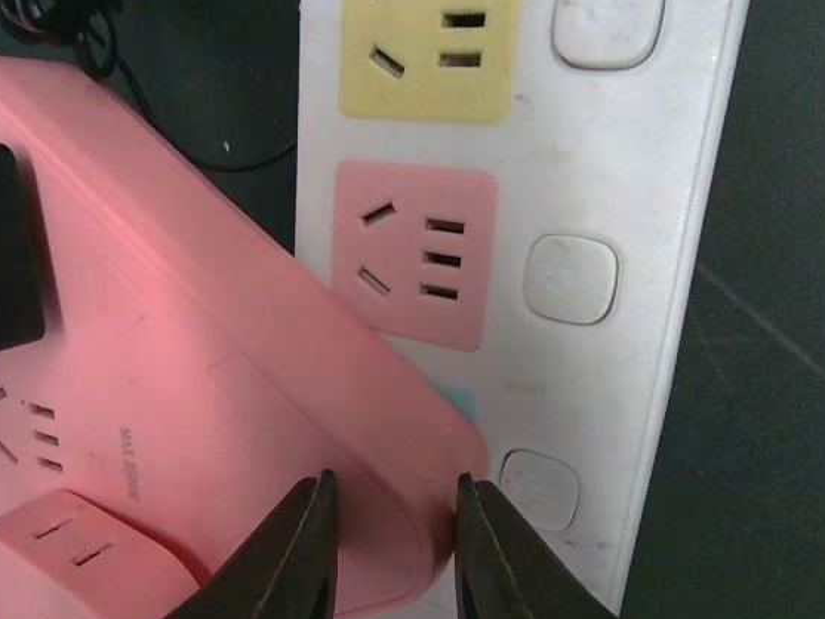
Horizontally speaking, is the pink adapter @ [196, 378] between the socket @ [430, 15] and the right edge of the image?
Answer: no
If the photo is trimmed a little at a time from the top, which of the pink adapter @ [196, 378] or the socket @ [430, 15] gets cut off first?
Answer: the socket
If the camera panned left, would the pink adapter @ [196, 378]'s distance from the centre of the view grow?
Answer: no
